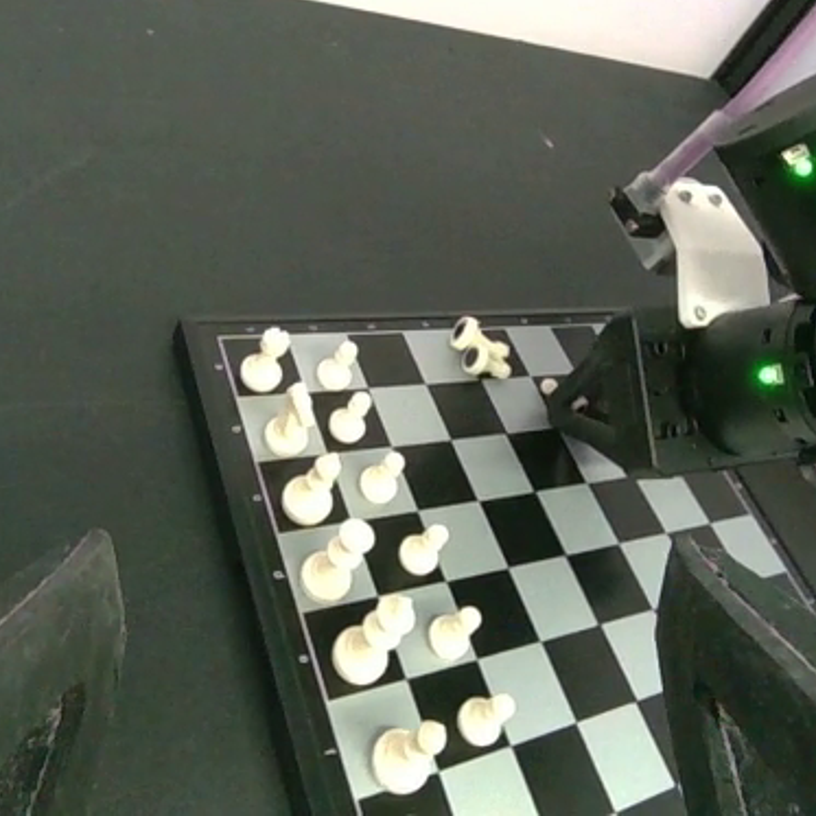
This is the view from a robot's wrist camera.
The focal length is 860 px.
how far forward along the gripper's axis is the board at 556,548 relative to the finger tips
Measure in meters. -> I'd say 0.219 meters.
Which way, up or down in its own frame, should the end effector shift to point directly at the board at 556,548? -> Shift down.
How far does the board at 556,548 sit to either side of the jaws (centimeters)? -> Looks like 7.0 centimeters to the right.
